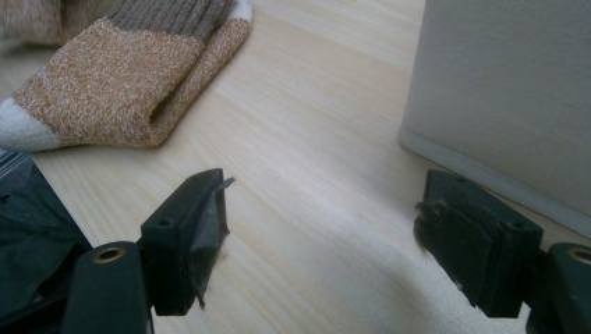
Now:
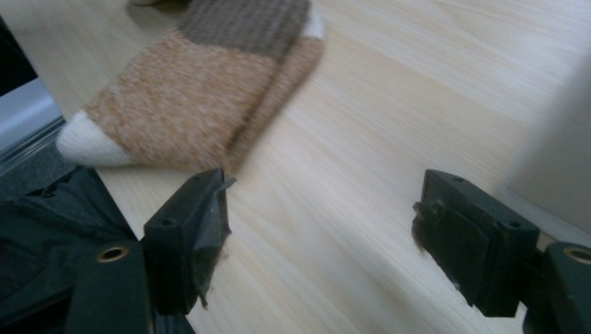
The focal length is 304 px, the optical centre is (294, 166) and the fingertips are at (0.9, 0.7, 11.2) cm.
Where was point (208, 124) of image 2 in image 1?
[131, 97]
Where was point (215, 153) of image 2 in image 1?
[137, 123]
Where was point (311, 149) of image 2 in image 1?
[236, 116]
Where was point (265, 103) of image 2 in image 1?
[192, 79]
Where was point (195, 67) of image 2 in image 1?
[123, 50]
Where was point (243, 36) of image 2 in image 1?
[169, 20]
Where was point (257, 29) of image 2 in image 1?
[182, 13]
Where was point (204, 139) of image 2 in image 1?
[126, 111]
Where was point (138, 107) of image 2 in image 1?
[65, 89]
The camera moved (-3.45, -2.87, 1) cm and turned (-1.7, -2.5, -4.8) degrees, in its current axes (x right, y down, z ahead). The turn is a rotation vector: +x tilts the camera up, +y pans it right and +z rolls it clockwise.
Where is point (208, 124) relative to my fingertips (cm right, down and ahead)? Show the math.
In image 1: (131, 97)
Lens distortion: small
With the camera's turn undone = (131, 97) rotated by (1.7, 2.5, 4.8) degrees = (153, 76)
Disparity in x = 153 - 208 = -55 px
Pixels from centre = 153 - 294 = -141 px
Depth = (focal length * move right - pixels from centre * move ahead) / disparity = (304 * (-3.45) - (-141) * 1) / (-55) = (-1048.8 - (-141)) / (-55) = -907.8 / (-55) = 16.5 cm
Right of the camera = (x - centre x) * depth / focal length = (208 - 294) * 16.5 / 304 = -4.7 cm
Down from the camera = (y - centre y) * depth / focal length = (124 - 166) * 16.5 / 304 = -2.3 cm
Offset = (right, down, depth) - fingertips = (-4.7, -2.3, 16.5) - (0.9, 0.7, 11.2) = (-5.6, -3.0, 5.3) cm
Between the fingers? no
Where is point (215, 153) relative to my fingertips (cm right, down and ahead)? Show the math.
In image 1: (137, 123)
Lens distortion: small
With the camera's turn undone = (137, 123) rotated by (1.7, 2.5, 4.8) degrees = (157, 103)
Disparity in x = 157 - 215 = -58 px
Pixels from centre = 157 - 294 = -137 px
Depth = (focal length * move right - pixels from centre * move ahead) / disparity = (304 * (-3.45) - (-137) * 1) / (-58) = (-1048.8 - (-137)) / (-58) = -911.8 / (-58) = 15.7 cm
Right of the camera = (x - centre x) * depth / focal length = (215 - 294) * 15.7 / 304 = -4.1 cm
Down from the camera = (y - centre y) * depth / focal length = (153 - 166) * 15.7 / 304 = -0.7 cm
Offset = (right, down, depth) - fingertips = (-4.1, -0.7, 15.7) - (0.9, 0.7, 11.2) = (-5.0, -1.4, 4.5) cm
Between the fingers? no
